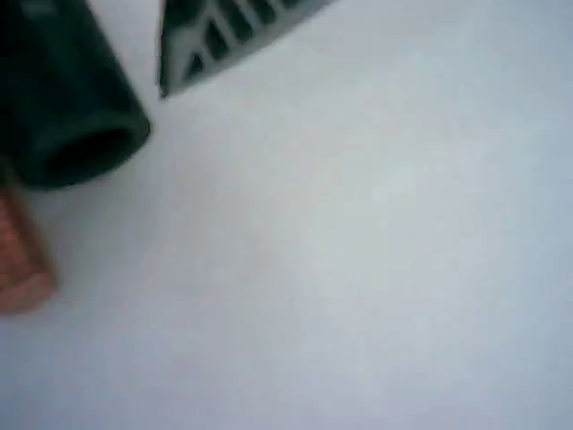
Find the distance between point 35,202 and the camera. 13.5 centimeters
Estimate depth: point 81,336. 14.9 centimeters
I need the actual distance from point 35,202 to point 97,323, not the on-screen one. 4.8 centimeters
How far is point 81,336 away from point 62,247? 3.5 centimeters
